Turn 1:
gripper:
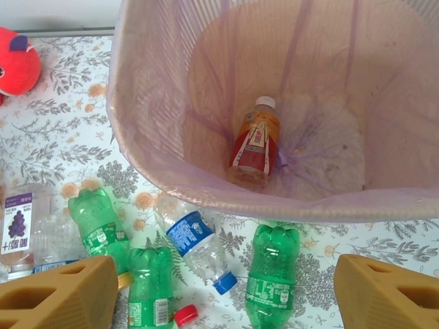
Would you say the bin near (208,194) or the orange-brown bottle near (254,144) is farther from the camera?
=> orange-brown bottle
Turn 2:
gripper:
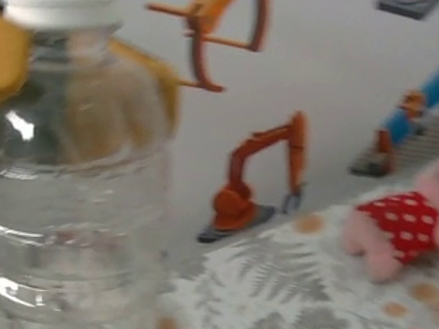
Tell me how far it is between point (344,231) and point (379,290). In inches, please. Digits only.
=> 3
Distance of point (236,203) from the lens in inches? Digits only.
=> 31
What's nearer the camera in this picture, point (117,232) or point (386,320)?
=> point (117,232)
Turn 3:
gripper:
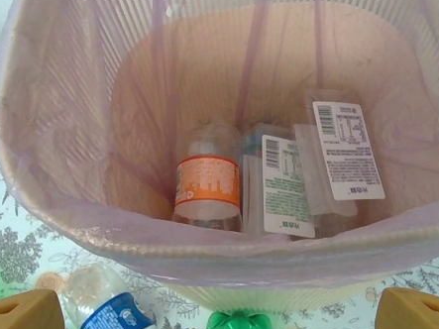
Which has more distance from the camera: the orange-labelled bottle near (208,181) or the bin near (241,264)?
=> orange-labelled bottle
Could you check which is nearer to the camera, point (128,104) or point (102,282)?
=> point (128,104)
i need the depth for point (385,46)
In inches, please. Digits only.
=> 12
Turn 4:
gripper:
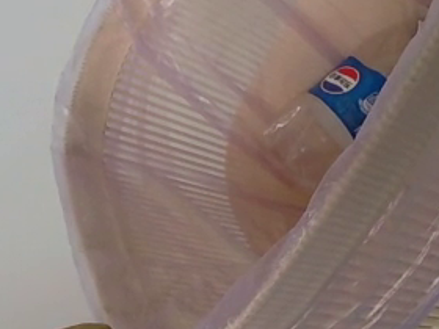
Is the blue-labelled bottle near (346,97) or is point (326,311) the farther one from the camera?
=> blue-labelled bottle near (346,97)
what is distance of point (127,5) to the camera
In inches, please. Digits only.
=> 14
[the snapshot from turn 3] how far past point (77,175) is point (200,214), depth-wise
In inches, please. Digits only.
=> 5
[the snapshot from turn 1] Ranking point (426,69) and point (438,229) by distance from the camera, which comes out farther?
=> point (438,229)
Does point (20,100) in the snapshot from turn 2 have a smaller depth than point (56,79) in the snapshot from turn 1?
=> yes
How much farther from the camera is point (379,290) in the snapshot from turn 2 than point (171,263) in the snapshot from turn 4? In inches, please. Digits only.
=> 12
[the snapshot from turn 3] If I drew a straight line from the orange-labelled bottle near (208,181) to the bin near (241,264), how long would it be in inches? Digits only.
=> 8
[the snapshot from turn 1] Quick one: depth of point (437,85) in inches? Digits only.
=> 9
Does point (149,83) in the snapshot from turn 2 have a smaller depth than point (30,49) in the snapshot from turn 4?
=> yes
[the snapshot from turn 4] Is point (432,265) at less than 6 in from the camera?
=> no
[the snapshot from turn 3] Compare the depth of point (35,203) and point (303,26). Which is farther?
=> point (303,26)
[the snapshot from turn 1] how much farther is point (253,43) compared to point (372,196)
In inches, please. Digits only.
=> 8
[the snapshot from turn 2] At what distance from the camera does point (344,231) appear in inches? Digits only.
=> 26
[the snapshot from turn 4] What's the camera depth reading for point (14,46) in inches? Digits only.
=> 22
